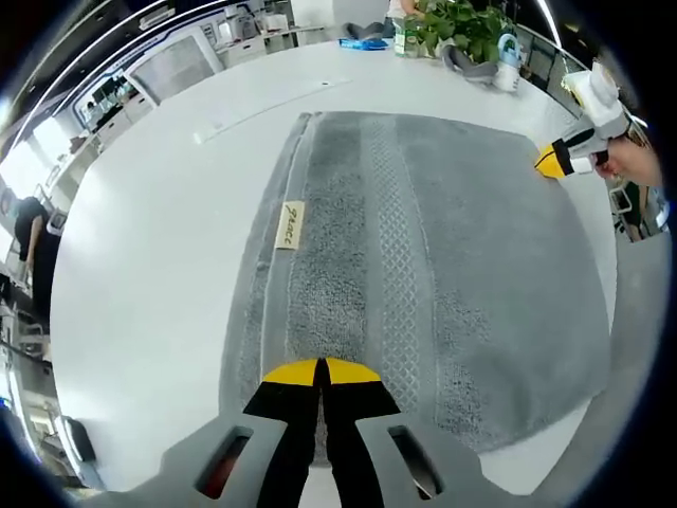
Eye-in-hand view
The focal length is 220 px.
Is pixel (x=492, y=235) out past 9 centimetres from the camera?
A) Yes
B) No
A
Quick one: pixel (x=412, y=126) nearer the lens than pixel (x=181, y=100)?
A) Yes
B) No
A
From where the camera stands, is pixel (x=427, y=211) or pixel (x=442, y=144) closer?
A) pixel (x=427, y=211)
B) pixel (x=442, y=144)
A
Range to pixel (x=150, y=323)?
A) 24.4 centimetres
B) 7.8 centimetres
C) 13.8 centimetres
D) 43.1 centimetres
C
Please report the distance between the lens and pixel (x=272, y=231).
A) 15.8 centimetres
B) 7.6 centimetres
A
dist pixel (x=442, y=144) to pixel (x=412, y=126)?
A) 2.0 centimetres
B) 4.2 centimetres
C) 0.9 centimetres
B
